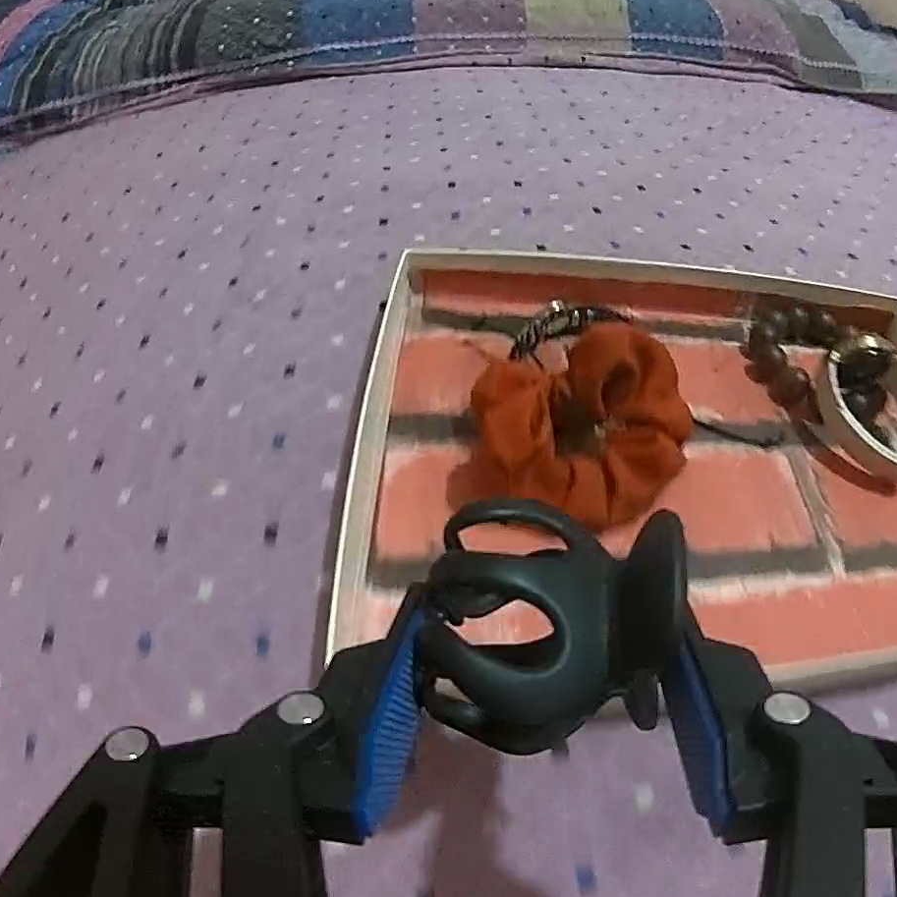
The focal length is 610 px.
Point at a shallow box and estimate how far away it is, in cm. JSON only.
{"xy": [364, 420], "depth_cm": 23.9}
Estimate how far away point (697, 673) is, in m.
0.08
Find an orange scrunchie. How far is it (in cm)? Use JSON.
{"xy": [587, 420], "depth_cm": 25.7}
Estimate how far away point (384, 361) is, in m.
0.28
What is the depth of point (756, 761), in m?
0.07
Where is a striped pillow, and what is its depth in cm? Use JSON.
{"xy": [391, 26], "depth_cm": 70.0}
